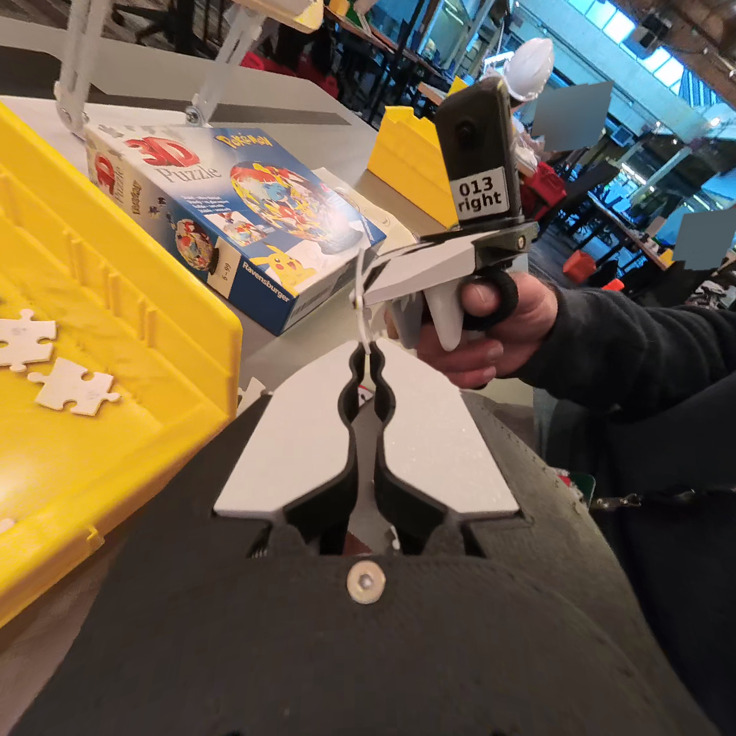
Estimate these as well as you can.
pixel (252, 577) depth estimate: 49 mm
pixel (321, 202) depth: 333 mm
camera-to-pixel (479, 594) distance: 47 mm
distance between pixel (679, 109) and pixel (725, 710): 7891 mm
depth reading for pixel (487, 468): 71 mm
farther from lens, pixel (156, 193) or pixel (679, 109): Pixel (679, 109)
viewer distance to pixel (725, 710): 196 mm
